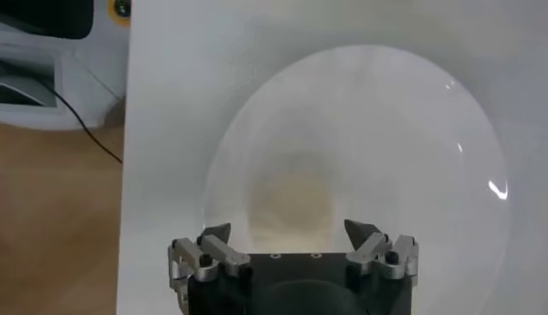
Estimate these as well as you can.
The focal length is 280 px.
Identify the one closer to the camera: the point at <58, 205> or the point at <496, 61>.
point at <496, 61>
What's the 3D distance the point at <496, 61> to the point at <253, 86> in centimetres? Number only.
27.7
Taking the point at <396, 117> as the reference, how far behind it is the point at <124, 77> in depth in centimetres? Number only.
47.0
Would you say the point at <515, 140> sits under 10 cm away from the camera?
No
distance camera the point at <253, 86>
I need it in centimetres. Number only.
26.9
